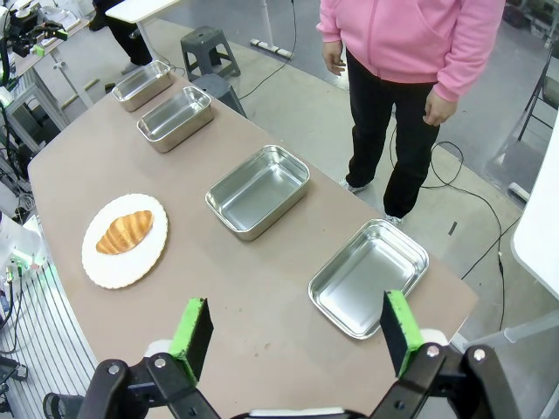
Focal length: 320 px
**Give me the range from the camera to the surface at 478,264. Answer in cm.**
Approximately 136.8 centimeters

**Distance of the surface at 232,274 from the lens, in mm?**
Approximately 556 millimeters

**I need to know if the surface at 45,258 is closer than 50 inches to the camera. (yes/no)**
Yes

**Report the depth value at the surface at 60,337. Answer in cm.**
Approximately 66.8 centimeters

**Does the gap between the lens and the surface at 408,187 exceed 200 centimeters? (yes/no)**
No

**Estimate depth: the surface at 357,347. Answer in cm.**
Approximately 46.4 centimeters

